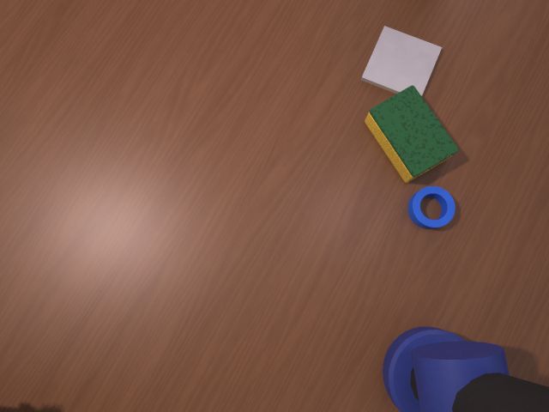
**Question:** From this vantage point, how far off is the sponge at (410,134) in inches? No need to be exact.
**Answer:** 18

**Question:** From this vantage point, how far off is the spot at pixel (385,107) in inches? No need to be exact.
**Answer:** 18

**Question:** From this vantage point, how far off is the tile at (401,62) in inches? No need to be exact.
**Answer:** 20

